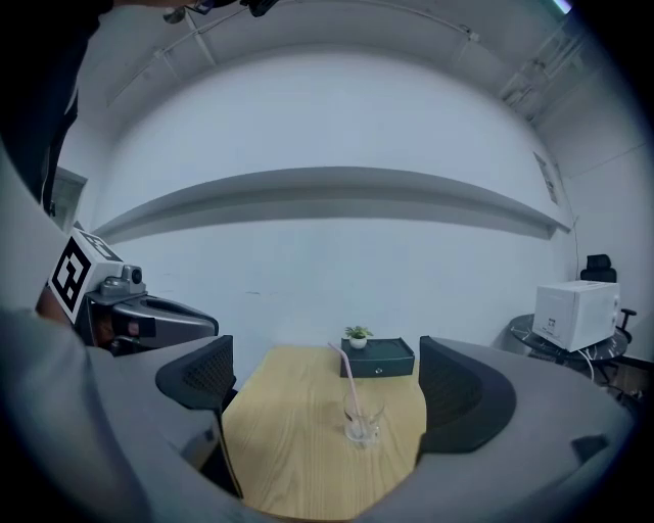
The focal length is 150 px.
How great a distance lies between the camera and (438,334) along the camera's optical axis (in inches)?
25.40

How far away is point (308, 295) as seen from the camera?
66.6cm

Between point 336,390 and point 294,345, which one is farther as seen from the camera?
point 294,345

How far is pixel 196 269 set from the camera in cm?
67.1

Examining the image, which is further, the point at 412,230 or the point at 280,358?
the point at 412,230

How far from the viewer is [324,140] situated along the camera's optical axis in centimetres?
53.2

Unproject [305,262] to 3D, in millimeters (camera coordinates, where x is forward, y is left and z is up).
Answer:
(673, 94, -3)

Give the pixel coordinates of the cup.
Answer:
[363, 422]

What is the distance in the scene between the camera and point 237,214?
2.232 feet

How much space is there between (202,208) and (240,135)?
42.8 cm

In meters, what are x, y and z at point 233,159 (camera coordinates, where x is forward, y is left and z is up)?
(0.529, 0.396, 0.432)

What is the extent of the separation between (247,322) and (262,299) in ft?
0.453

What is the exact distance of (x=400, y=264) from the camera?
2.192 ft

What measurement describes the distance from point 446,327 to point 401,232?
550 millimetres

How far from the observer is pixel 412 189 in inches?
26.23

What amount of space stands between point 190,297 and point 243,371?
482 mm

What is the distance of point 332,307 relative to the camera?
0.662 metres

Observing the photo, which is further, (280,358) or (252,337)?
(252,337)
